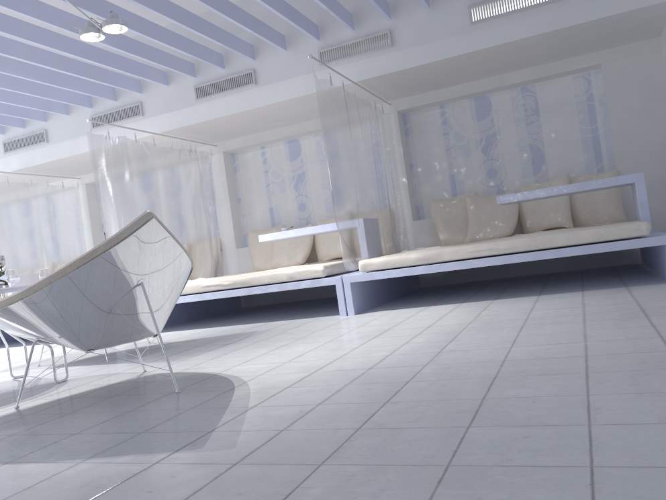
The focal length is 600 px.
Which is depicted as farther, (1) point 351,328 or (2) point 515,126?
(2) point 515,126

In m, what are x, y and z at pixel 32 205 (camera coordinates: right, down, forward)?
(-3.68, -0.55, 7.29)

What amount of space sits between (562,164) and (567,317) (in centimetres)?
338

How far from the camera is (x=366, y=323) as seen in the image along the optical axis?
383cm

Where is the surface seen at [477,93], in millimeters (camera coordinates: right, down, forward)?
(1458, -1588, 6024)

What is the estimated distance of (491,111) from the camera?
614cm

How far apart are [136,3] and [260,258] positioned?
3.25 m

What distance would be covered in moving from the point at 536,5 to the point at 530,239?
2.10m

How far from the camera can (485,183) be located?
620cm

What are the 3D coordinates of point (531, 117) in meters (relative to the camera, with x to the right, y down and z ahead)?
(2.00, -1.33, 5.99)

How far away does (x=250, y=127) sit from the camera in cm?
662

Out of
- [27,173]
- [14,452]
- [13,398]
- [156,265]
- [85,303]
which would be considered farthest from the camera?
[27,173]

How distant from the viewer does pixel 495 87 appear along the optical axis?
5923 millimetres

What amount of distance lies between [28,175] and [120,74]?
239 centimetres

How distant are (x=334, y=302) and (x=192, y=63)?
9.24 feet

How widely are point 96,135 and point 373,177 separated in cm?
255

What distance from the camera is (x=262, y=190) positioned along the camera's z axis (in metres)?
7.21

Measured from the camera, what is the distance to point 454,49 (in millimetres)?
5073

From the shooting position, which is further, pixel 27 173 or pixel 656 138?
pixel 27 173

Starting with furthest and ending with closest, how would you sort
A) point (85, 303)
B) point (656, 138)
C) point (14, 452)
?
1. point (656, 138)
2. point (85, 303)
3. point (14, 452)

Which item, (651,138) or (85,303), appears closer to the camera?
(85,303)

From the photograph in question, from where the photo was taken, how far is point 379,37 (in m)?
5.30

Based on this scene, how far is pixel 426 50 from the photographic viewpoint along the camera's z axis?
16.9 ft
